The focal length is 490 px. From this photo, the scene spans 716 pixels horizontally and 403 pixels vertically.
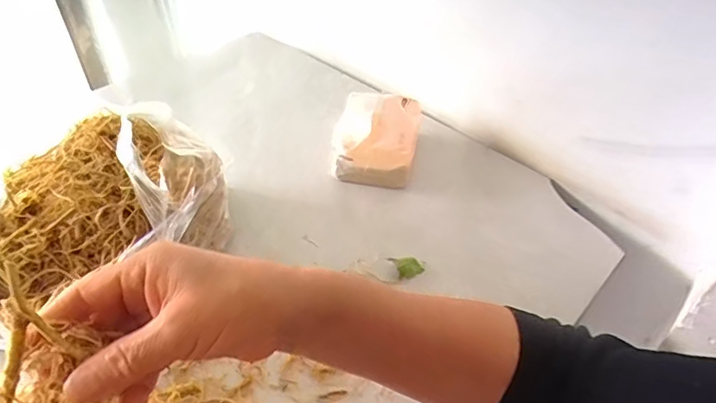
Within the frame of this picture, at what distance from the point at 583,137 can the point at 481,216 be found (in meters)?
0.14

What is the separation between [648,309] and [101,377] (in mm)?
607

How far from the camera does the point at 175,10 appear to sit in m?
1.19

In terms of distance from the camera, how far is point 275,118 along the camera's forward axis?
0.70m

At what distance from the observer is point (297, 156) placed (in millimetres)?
633

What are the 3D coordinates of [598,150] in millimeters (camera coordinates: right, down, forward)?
(267, -56, 549)

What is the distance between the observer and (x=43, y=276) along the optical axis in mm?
421

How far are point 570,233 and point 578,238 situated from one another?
0.033ft

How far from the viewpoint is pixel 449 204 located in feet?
1.90

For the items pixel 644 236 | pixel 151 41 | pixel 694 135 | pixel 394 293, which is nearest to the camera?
pixel 394 293

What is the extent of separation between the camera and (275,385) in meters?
0.41

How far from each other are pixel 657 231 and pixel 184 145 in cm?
52.3

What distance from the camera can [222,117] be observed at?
0.70 m

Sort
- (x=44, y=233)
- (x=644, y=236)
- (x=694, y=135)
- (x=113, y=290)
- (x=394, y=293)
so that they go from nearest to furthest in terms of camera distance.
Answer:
(x=113, y=290)
(x=394, y=293)
(x=44, y=233)
(x=694, y=135)
(x=644, y=236)

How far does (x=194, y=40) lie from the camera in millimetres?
1217

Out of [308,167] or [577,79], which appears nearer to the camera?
[577,79]

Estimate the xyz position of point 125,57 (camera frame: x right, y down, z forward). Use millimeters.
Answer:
(-611, -379, 1302)

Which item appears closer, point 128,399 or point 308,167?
point 128,399

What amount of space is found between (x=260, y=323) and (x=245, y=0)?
37.76 inches

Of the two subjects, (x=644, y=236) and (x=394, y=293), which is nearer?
(x=394, y=293)

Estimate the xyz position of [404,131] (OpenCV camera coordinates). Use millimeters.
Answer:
(55, -83, 586)

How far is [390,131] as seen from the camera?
0.57 meters

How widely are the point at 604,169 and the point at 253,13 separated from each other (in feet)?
2.61
